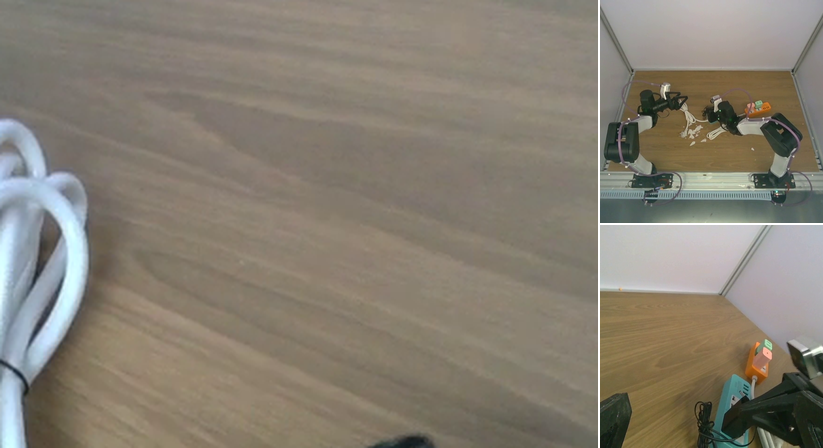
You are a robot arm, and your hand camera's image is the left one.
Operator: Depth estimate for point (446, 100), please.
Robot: 0.27 m.
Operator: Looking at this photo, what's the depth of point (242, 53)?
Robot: 0.32 m.
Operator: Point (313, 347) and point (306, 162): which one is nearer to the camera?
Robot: Point (313, 347).
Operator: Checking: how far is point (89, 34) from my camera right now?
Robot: 0.36 m.
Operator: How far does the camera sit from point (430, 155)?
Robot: 0.26 m.
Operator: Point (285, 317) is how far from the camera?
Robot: 0.23 m.
